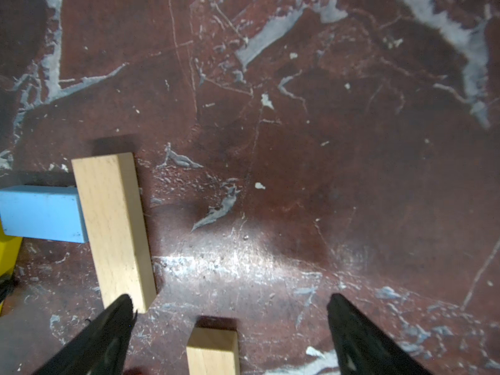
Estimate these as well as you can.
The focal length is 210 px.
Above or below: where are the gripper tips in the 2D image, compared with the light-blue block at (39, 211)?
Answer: Below.
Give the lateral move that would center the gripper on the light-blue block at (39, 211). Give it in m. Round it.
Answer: 0.12 m to the left.
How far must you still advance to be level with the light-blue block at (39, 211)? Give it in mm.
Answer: 43 mm.
